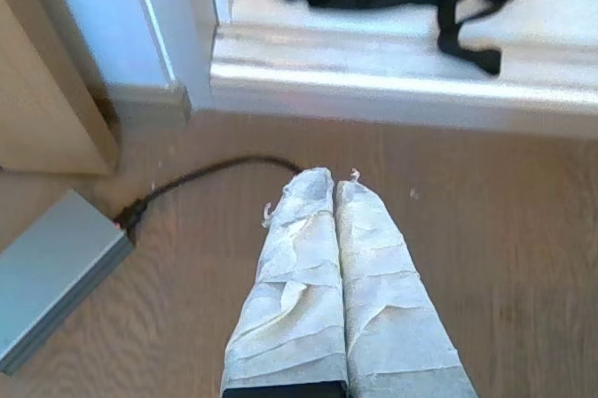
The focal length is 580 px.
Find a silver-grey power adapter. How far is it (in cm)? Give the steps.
Pixel: (21, 295)
Opposite edges: (7, 248), (69, 313)
Span in pixels = sqrt((69 - 7)^2 + (313 - 248)^2) = 90 px
Real span: about 11.4 cm
Distance from the camera = focal length * real span / span in pixels = 580 * 11.4 / 90 = 73.5 cm
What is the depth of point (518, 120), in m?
0.811
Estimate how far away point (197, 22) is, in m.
0.705
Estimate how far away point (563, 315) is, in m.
0.723
